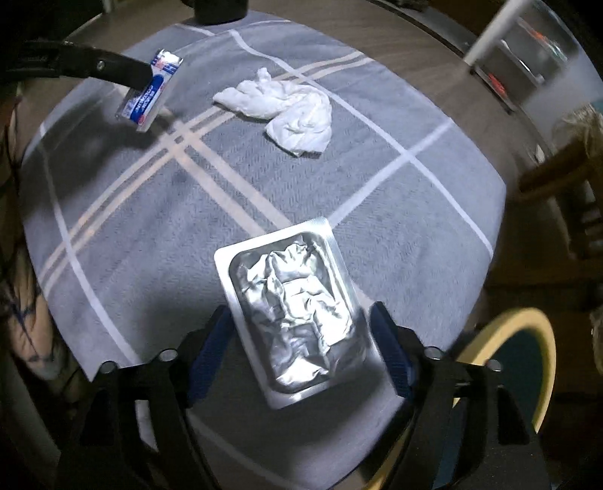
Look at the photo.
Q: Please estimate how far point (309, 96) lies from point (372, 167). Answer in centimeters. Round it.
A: Taking depth into account, point (309, 96) and point (372, 167) are 7 centimeters apart.
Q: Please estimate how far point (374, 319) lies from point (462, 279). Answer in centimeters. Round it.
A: Taking depth into account, point (374, 319) and point (462, 279) are 9 centimeters apart.
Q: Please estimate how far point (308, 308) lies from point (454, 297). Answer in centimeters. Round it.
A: Taking depth into account, point (308, 308) and point (454, 297) are 11 centimeters apart.
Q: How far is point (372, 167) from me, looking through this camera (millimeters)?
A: The estimated depth of point (372, 167) from the camera is 155 millimeters.
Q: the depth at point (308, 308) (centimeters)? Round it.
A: Along the camera's viewing axis, point (308, 308) is 12 centimeters out.
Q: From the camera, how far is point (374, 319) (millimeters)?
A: Relative to the camera, point (374, 319) sits at a depth of 107 millimeters.
